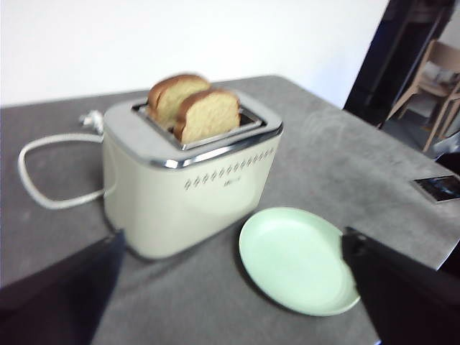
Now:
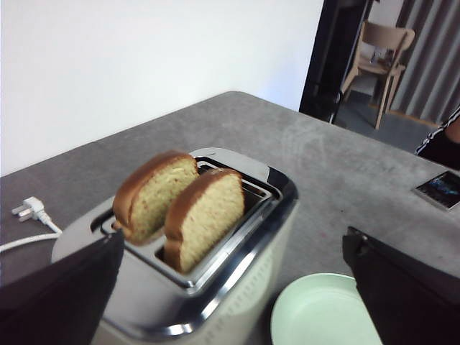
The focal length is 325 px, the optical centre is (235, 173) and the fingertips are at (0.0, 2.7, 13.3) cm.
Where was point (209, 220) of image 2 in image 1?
[208, 121]
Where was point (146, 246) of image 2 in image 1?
[163, 124]
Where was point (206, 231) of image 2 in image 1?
[204, 128]
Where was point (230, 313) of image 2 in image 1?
[205, 178]
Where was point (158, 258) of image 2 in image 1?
[169, 131]
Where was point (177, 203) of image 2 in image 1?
[188, 99]
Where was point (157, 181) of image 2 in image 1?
[180, 87]
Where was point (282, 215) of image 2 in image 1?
[262, 136]
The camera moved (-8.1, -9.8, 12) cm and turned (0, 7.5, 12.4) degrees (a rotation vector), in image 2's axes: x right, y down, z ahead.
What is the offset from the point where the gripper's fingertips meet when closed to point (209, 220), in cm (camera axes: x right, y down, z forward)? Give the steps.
Same point in image 1: (208, 121)
Lens distortion: small
Without the rotation = (208, 121) rotated by (0, -7.5, -12.4) degrees = (154, 132)
Shift in y = 132 − 220 = -88 px
Pixels from centre = 132 − 173 = -41 px
Depth = (focal length × move down − pixels from centre × move ahead) ÷ shift = (325 × (-9.8) − (-41) × 12) ÷ (-88) = (-3185 − (-492)) ÷ (-88) = -2693 ÷ (-88) = 30.6 cm
Right of the camera = (x − centre x) × depth ÷ focal length = (209 − 235) × 30.6 ÷ 325 = -2.4 cm
Down from the camera = (y − centre y) × depth ÷ focal length = (220 − 173) × 30.6 ÷ 325 = 4.4 cm
Offset = (right, down, depth) − fingertips = (-2.4, 4.4, 30.6) − (0.0, 2.7, 13.3) = (-2.4, 1.7, 17.3) cm
Would the fingertips close on that exact spot? no
